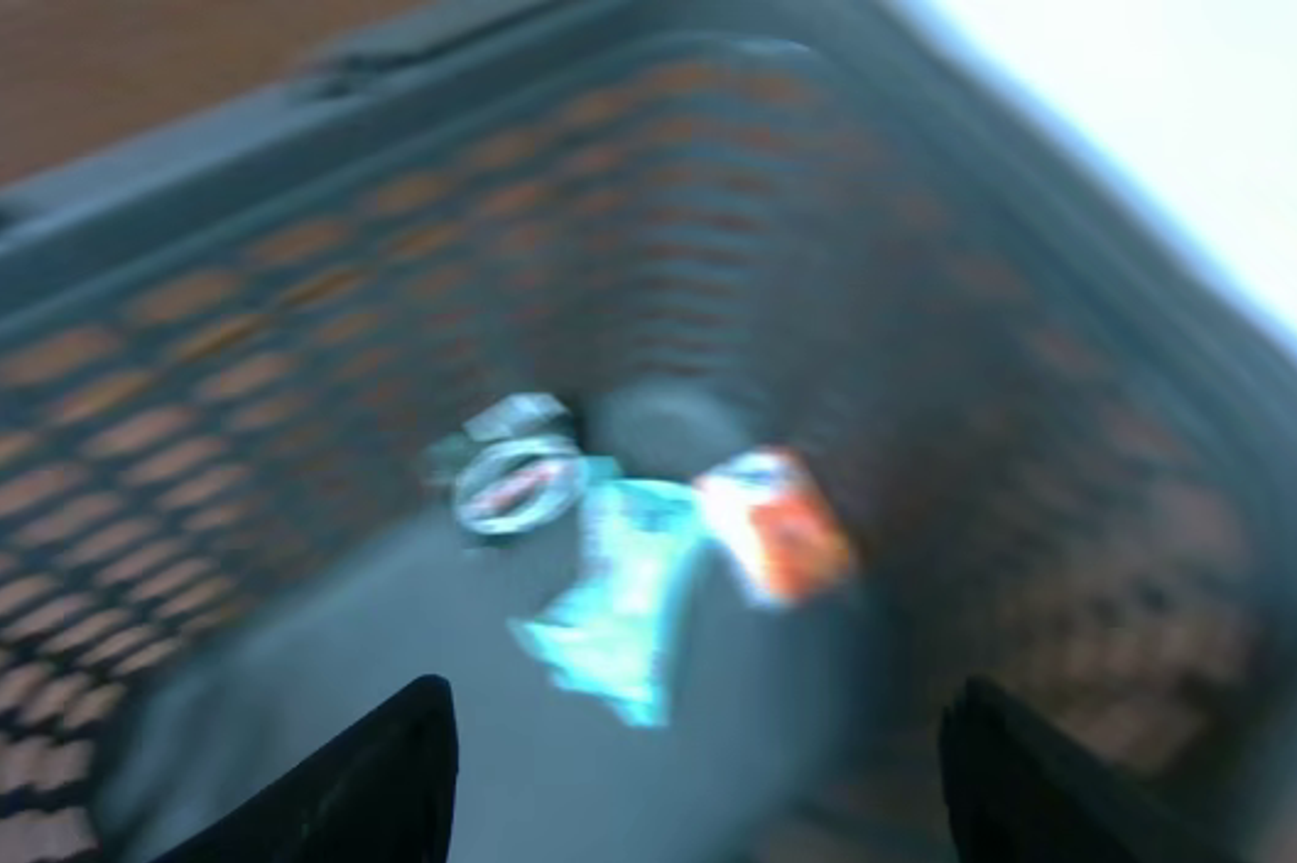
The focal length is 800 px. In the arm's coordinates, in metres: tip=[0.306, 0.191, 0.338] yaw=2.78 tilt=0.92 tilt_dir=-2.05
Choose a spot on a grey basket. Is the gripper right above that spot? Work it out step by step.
Grey basket: at (597, 199)
Going straight down, the gripper lands at: (595, 805)
Gap right in the image ≈ -0.018 m
Gap up in the image ≈ 0.215 m
Image right, in the arm's axes = (cos(yaw), sin(yaw)) = (cos(2.78), sin(2.78)) = (-0.935, 0.354)
Image up, in the arm's axes = (-sin(yaw), cos(yaw)) = (-0.354, -0.935)
Move = gap right × image right + gap up × image up = -0.018 × (-0.935, 0.354) + 0.215 × (-0.354, -0.935) = (-0.059, -0.207) m
Target = tip + move = (0.306, 0.191) + (-0.059, -0.207) = (0.247, -0.016) m
Distance to move = √((-0.059)² + (-0.207)²) = 0.215 m
Lined up (within 0.02 m)? 0.215 ≥ 0.02, so no
